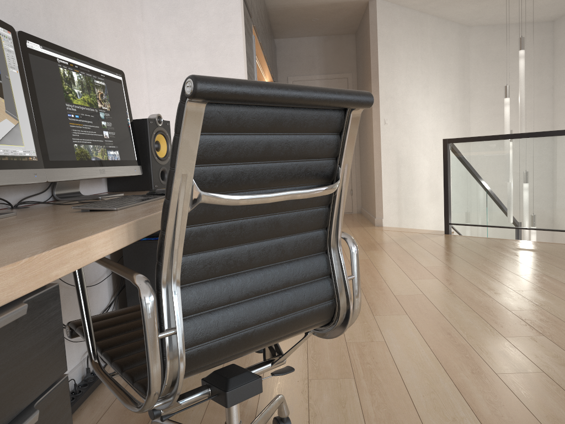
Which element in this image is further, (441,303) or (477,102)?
(477,102)

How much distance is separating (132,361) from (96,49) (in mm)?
1715

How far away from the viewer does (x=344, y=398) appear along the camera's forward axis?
5.73 feet

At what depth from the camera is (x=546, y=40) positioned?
7219mm

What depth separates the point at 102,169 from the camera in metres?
1.85

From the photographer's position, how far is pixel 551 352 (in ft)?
6.70

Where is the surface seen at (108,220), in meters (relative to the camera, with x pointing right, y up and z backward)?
(-0.35, -0.02, -0.99)

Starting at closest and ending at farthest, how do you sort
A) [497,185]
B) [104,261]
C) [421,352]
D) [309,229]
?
1. [104,261]
2. [309,229]
3. [421,352]
4. [497,185]

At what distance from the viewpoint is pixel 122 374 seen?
1002mm

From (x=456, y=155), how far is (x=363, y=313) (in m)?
2.94

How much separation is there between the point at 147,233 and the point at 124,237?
132 millimetres

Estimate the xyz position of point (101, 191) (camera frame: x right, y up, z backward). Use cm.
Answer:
(-83, 9, -224)

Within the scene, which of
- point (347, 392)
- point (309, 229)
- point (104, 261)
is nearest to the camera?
point (104, 261)

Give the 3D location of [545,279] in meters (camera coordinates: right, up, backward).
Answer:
(1.72, -0.44, -3.20)

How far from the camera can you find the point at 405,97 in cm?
621

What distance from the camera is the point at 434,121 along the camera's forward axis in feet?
22.0

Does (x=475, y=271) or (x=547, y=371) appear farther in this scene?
(x=475, y=271)

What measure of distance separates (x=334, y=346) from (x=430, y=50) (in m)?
5.42

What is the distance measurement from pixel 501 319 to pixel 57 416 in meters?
2.32

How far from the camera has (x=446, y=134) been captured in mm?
6934

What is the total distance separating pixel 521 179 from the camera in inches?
180

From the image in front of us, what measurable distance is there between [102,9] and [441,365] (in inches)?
87.6
